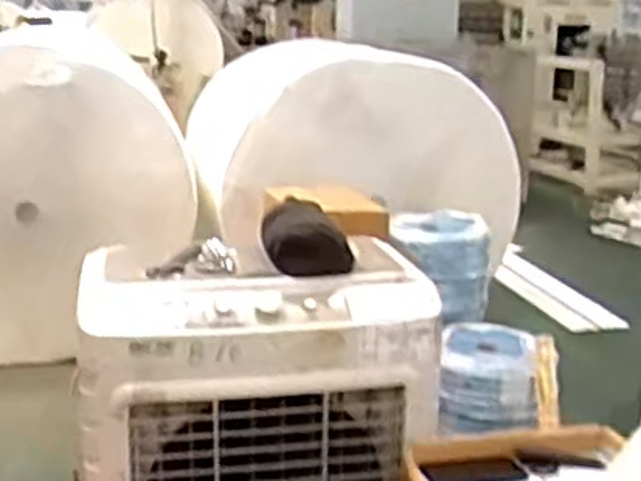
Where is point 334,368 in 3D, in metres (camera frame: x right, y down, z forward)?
(0.022, 0.206, 1.443)

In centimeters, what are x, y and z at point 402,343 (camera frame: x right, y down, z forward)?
(13.3, 16.7, 145.4)

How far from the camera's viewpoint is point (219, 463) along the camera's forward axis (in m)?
1.46

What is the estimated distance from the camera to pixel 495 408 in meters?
2.77

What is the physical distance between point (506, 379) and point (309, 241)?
152.6cm

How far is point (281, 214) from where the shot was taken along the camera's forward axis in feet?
5.31

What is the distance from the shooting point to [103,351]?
1.39 meters

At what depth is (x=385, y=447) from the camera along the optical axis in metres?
1.53

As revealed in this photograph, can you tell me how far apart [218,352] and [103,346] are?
17.8 centimetres

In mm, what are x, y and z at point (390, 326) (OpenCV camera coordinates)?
(112, 138, 1443)

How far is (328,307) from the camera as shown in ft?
4.79

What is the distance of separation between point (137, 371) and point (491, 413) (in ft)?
5.33

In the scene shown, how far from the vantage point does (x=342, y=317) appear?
143.9cm

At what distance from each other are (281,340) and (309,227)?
20.6cm

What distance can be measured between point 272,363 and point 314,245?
0.710 ft

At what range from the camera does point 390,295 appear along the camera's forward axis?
1.48 meters

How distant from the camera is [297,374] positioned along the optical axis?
4.707 ft

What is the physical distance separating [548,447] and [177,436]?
603 mm
